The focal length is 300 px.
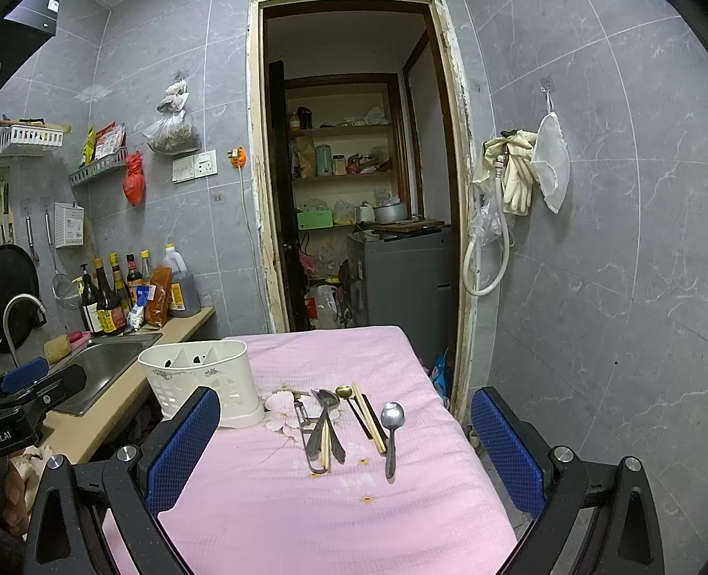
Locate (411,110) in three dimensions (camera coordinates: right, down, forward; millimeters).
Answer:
(424, -1293, 1871)

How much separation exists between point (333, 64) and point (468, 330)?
2.08m

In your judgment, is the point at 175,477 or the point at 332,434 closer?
the point at 175,477

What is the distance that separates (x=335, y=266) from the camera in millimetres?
2230

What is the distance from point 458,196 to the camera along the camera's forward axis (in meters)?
1.02

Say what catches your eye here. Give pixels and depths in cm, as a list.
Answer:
- lone steel spoon (392,435): 37.7 cm
- peeler (306,433): 39.1 cm

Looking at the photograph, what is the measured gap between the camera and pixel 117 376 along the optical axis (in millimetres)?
513

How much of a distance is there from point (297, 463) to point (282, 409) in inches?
5.17

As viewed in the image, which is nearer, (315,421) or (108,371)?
(315,421)

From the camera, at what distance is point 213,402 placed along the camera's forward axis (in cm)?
9.7

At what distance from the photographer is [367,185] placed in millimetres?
2252

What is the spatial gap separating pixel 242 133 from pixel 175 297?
1.947 ft

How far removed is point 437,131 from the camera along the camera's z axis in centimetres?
150.1

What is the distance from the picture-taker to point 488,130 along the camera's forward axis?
0.90 m

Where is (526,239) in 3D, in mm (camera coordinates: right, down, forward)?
(556, -161, 835)

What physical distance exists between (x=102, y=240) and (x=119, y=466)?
1.28 m

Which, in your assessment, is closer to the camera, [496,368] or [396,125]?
[496,368]

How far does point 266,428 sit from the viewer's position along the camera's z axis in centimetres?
40.5
